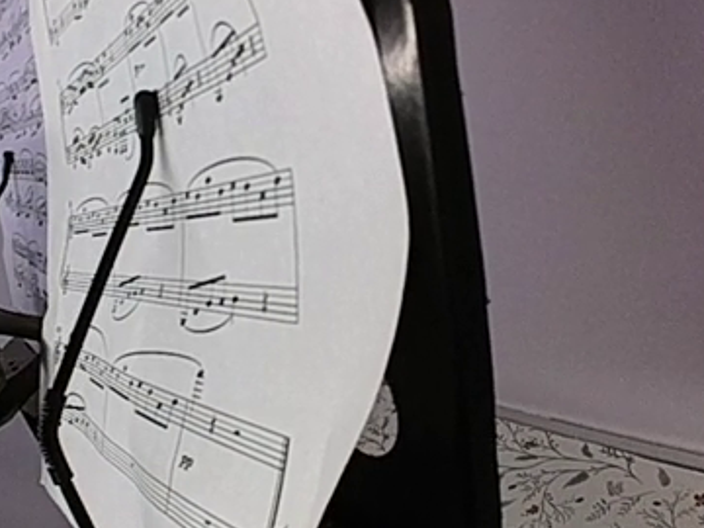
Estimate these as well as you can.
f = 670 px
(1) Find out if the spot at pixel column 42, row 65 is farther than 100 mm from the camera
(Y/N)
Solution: Y
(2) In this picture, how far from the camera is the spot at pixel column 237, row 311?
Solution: 12.5 cm
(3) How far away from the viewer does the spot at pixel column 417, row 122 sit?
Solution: 8.6 cm
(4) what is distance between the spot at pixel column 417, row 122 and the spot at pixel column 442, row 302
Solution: 2.4 cm
